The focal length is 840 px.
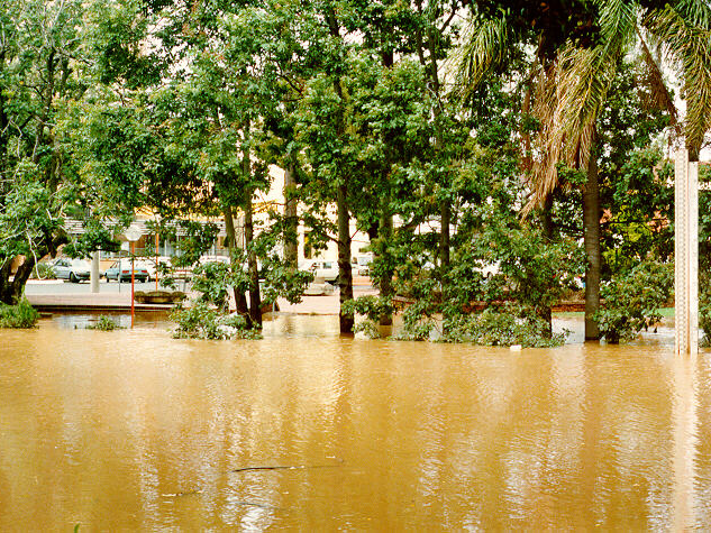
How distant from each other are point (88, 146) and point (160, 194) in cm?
167

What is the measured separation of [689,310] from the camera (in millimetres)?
12528

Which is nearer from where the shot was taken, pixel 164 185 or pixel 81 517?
pixel 81 517

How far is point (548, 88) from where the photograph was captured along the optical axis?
13.8 meters

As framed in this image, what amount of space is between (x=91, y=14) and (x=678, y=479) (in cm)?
1441

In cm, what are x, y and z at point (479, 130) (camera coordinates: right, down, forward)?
(223, -246, 1513)

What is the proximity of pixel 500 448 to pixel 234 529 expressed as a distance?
2701 mm

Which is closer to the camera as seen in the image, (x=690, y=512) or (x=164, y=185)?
(x=690, y=512)

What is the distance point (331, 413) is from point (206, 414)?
4.01ft

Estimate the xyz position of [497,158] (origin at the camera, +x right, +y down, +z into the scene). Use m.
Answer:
(2.49, -1.90, 14.74)

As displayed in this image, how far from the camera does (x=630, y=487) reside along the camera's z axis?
5.62 meters

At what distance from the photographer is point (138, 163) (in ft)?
50.8

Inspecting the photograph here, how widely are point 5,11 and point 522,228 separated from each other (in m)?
11.5

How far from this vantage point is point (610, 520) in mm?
4960

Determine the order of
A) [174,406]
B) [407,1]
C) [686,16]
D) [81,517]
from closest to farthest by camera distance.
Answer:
1. [81,517]
2. [174,406]
3. [686,16]
4. [407,1]

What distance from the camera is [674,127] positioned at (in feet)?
48.4

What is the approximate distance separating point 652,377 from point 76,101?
40.5 ft

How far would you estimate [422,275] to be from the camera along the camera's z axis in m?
15.4

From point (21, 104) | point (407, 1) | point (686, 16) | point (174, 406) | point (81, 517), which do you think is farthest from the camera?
point (21, 104)

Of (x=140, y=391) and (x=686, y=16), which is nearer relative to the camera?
(x=140, y=391)

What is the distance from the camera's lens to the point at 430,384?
33.1 ft

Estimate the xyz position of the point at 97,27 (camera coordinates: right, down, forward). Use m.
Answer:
(-5.04, -4.67, 16.33)

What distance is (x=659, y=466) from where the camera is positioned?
6.19m
